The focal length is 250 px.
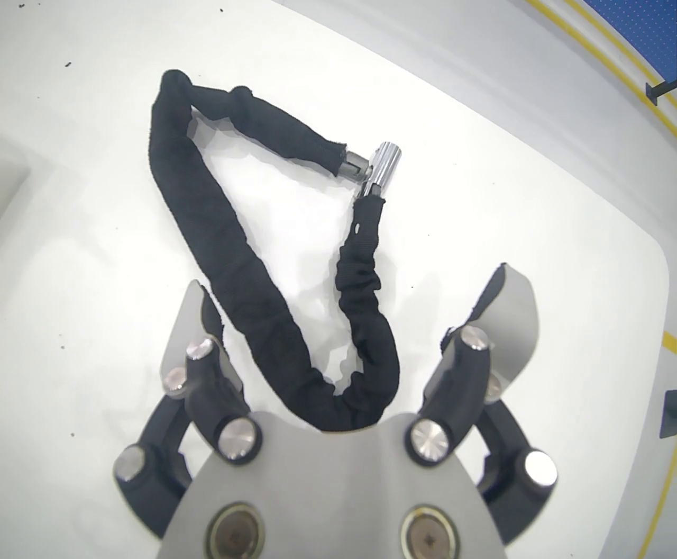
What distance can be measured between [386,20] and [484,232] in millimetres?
1439

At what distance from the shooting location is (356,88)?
19.4 cm

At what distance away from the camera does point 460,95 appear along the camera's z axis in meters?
1.151

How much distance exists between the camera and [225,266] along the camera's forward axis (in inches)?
6.00

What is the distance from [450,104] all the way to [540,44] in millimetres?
1880

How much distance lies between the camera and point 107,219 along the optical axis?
153mm

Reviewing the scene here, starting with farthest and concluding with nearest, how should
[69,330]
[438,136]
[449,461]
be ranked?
1. [438,136]
2. [69,330]
3. [449,461]

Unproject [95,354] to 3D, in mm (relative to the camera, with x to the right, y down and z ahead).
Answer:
(-149, 53, 147)

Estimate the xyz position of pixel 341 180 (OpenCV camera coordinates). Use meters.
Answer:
(0.004, -0.066, 0.188)

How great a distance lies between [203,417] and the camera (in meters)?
0.065

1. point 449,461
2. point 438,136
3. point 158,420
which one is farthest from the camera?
point 438,136

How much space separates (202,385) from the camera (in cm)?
7.1

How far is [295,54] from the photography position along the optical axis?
18.6 cm

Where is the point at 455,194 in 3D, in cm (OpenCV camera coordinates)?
(9.9, -6.2, 20.7)

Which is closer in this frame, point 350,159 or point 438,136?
point 350,159

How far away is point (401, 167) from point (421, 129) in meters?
0.039

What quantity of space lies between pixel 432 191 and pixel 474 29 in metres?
1.663

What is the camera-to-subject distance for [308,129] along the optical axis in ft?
0.530

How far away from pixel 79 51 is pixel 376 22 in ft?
4.615

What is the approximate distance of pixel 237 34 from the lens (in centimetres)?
17.7

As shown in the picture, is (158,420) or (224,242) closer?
(158,420)

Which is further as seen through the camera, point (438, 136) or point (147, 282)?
point (438, 136)

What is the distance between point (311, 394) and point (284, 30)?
0.869ft
